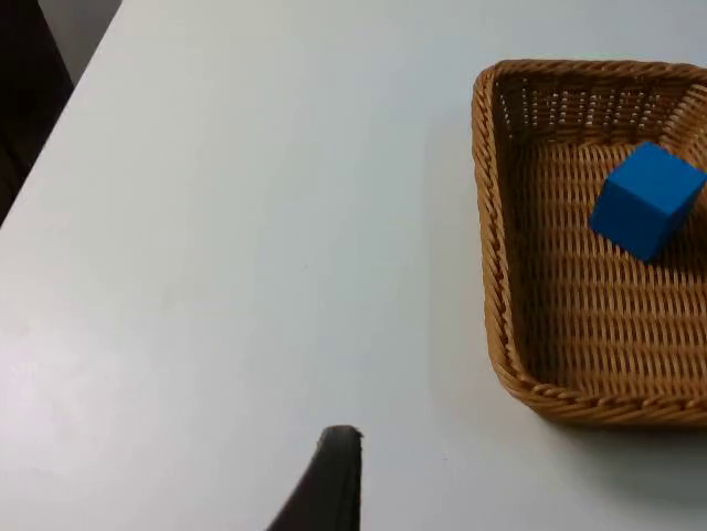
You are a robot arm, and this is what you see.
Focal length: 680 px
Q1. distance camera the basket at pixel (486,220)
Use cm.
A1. 45.4 centimeters

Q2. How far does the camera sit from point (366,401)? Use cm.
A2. 44.4 centimeters

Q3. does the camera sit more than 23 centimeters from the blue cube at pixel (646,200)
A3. Yep

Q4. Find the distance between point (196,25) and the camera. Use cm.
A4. 71.1 centimeters

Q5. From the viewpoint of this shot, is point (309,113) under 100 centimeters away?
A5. Yep

